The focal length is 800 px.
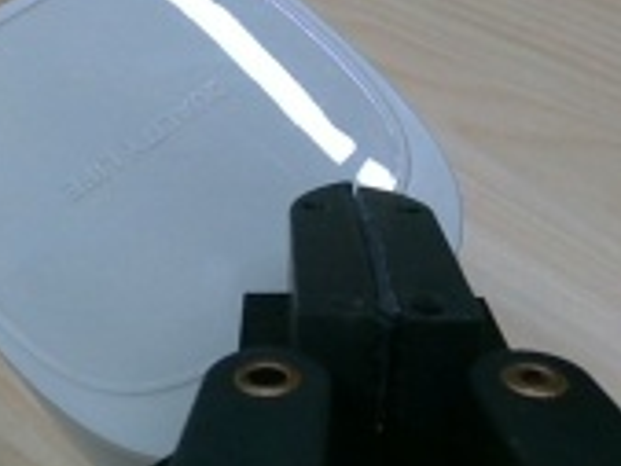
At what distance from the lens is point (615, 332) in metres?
0.23

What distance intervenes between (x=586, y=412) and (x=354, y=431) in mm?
24

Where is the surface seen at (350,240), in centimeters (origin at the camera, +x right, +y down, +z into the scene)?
(0.5, 0.1, 9.4)

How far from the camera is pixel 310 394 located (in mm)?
70

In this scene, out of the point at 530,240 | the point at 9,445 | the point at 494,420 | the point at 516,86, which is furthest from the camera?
the point at 516,86

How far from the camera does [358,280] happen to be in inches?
3.38

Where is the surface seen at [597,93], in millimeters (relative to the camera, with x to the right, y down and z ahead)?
(103, -50, 288)

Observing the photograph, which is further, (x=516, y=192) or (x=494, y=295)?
(x=516, y=192)

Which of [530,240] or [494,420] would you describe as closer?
[494,420]

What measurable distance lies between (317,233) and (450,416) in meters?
0.03

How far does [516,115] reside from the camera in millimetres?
284

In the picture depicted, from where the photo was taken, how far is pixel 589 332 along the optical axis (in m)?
0.24

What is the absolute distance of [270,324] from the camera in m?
0.09

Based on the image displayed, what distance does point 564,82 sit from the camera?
0.29 m

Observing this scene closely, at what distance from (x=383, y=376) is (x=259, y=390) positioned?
0.02 meters

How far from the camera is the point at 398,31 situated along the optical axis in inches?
12.28

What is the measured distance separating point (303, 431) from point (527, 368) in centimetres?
2.3
